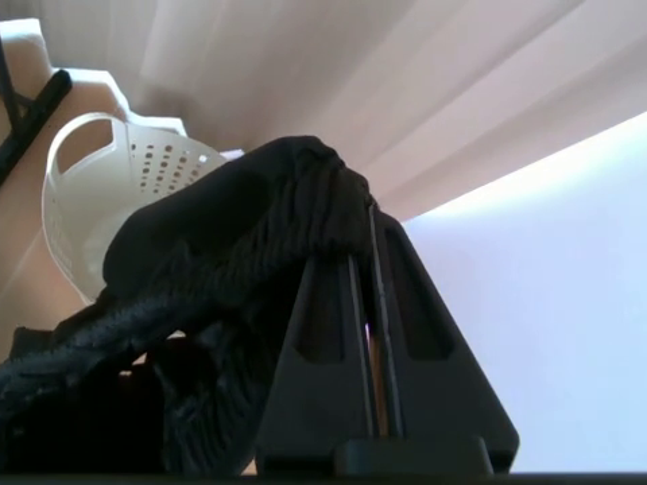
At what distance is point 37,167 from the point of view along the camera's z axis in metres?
0.982

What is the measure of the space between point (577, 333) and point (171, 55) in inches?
35.47

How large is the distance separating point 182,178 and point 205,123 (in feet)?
0.662

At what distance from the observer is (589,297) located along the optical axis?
0.649 meters

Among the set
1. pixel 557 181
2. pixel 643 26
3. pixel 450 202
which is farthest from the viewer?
pixel 450 202

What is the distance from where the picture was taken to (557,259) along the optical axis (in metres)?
0.729

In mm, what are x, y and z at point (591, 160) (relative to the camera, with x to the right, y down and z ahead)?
(469, -143, 757)

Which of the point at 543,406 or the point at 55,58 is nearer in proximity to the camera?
the point at 543,406

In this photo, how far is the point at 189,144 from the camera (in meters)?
0.846

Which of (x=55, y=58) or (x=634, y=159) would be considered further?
(x=55, y=58)

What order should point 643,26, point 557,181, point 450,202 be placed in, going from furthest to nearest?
point 450,202
point 557,181
point 643,26

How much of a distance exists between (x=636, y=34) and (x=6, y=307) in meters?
1.205

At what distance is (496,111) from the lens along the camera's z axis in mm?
798

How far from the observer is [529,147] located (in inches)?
33.20

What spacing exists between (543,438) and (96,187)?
89.1 centimetres

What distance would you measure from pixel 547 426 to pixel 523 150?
0.511 m

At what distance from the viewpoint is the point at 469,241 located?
3.094 ft

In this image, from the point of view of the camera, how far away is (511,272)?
0.805 m

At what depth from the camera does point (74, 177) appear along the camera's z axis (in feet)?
2.510

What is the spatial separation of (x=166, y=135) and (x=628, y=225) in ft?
2.580

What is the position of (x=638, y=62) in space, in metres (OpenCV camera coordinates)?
(0.467, -0.267, 0.639)

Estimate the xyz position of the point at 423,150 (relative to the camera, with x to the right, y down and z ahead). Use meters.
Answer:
(0.219, -0.201, 0.951)

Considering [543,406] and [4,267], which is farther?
[4,267]
